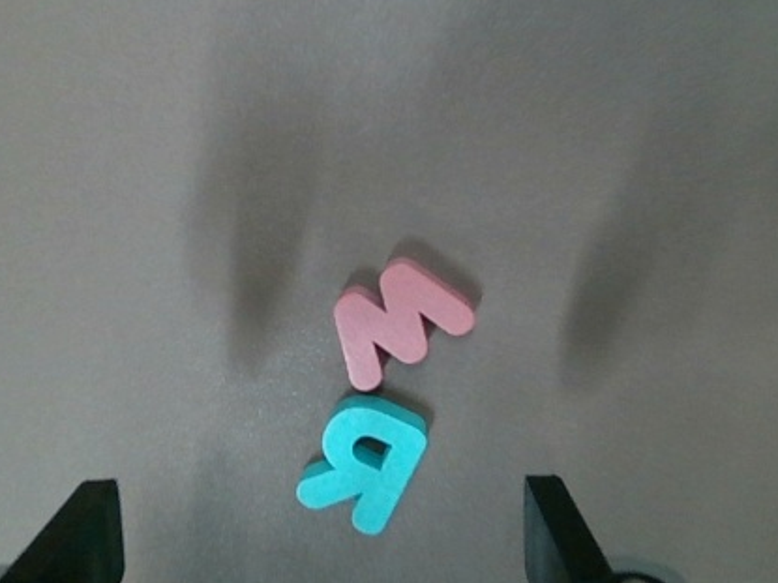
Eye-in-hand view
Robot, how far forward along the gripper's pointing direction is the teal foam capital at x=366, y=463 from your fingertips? 2.4 cm.
